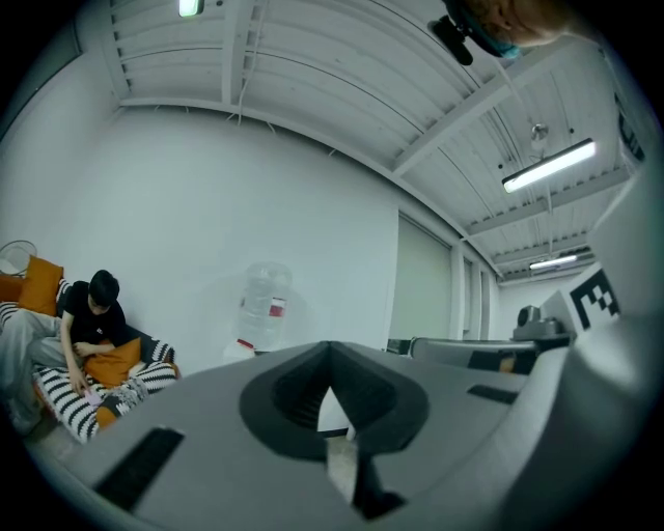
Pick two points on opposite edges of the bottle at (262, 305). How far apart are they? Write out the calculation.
True size: about 23.3 cm
Edges: (241, 302), (285, 310)
Size in the image = sqrt((285 - 241)^2 + (310 - 302)^2) = 45 px
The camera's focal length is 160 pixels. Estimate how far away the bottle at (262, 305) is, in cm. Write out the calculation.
Depth = focal length * true size / size in the image = 160 * 23.3 / 45 = 82.8 cm
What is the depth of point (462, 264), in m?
2.26
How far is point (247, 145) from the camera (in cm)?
114.4
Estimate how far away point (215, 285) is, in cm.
88.9
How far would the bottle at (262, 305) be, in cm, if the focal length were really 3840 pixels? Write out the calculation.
Depth = focal length * true size / size in the image = 3840 * 23.3 / 45 = 1988.3 cm
